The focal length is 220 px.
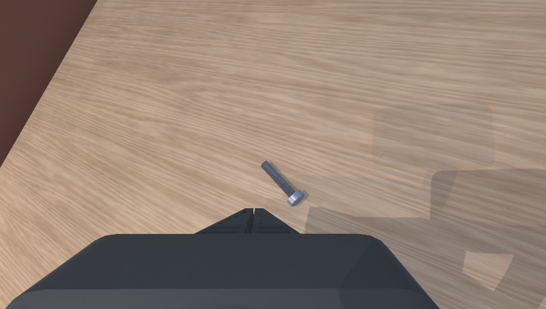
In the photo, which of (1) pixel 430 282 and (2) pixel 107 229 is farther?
(2) pixel 107 229

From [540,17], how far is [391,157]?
0.514 ft

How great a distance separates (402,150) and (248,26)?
0.222 meters

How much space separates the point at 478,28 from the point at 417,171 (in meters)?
0.133

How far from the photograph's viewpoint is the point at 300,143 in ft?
0.684

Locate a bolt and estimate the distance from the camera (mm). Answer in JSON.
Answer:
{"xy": [292, 195], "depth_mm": 182}

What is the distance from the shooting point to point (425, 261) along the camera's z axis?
0.155m

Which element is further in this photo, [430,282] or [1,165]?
[1,165]

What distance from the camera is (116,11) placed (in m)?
0.378

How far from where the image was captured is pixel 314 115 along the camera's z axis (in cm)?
21.1

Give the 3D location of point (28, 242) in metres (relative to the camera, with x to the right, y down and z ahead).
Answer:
(-0.318, 0.114, 0.294)

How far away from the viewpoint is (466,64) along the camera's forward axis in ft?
0.591

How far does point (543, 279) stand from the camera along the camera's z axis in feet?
0.439

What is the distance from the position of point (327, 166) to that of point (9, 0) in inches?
19.94

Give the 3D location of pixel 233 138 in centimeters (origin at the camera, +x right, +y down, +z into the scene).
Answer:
(-4.0, -1.7, 23.4)

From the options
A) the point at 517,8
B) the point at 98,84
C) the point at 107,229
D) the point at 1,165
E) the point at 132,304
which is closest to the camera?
the point at 132,304

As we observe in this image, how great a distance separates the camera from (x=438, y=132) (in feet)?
0.569

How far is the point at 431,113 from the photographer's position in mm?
179
